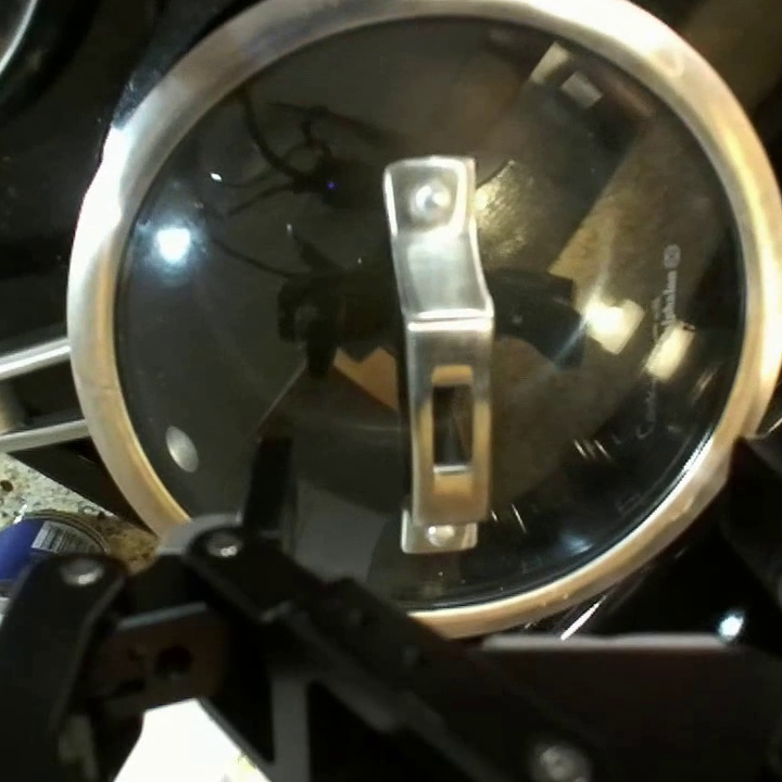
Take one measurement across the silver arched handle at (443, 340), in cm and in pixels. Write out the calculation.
Actual size ≈ 9.5 cm
Opposite edges: (434, 157), (455, 550)
Size in the image = √((455 - 434)² + (550 - 157)²) = 394 px
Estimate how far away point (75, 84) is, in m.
0.292
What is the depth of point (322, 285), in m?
0.206
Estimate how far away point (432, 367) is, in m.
0.165
